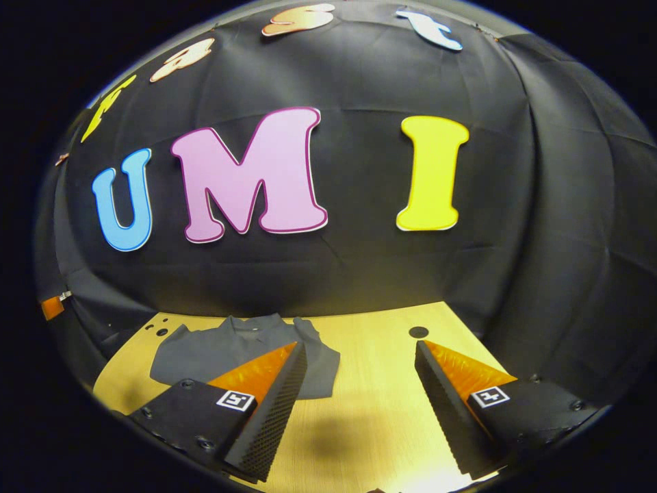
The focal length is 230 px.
The range from the camera to the garment @ (223, 352) is 18.3 inches.
In this image, the depth of point (532, 302) is roughly 16.4 inches.
Along the camera's viewing axis, point (221, 109) is 14.1 inches out.
The image puts point (354, 157) at a depth of 16.6 inches.
In camera coordinates, point (309, 133) has a depth of 15.6 inches.
The range from the camera to point (479, 115) is 14.7 inches.
From the lens, point (423, 91) is about 14.1 inches away.
